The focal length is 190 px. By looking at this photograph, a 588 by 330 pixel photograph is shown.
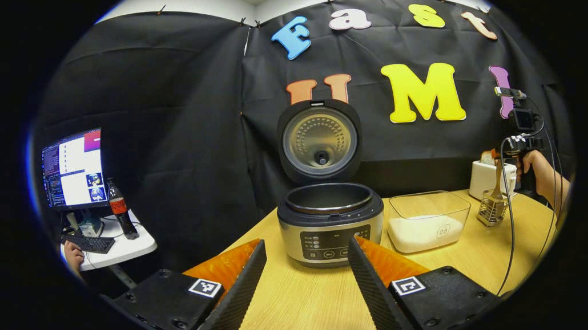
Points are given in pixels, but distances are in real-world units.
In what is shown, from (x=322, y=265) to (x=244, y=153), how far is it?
0.764 meters

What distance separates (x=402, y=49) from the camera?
507 mm

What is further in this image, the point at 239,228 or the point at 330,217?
the point at 239,228

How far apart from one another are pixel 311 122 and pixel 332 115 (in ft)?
0.182

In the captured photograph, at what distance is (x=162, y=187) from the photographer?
69.1 cm

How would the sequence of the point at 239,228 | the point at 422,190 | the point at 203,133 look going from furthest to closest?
the point at 239,228, the point at 203,133, the point at 422,190

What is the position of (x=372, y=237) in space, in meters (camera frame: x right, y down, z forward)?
(0.133, 0.144, 0.269)

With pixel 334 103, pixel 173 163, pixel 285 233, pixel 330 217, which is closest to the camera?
pixel 330 217

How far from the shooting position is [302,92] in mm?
777

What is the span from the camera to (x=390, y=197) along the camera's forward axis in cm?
69.6

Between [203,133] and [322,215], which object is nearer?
[322,215]

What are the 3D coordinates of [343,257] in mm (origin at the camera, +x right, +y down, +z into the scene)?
(84, 186, 270)

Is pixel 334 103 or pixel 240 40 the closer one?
pixel 334 103

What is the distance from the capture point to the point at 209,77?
78.6 centimetres

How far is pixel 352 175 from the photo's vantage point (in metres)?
0.464

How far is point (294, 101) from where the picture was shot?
0.798 meters

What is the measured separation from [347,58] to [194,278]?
35.27 inches

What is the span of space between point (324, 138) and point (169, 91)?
80.3cm

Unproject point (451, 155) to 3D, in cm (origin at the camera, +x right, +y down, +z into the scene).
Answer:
(62.7, -4.2, 51.8)

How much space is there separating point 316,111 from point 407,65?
1.701 feet

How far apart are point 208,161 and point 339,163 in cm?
64.9

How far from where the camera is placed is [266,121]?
2.788 feet

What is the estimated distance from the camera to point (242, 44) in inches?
33.76
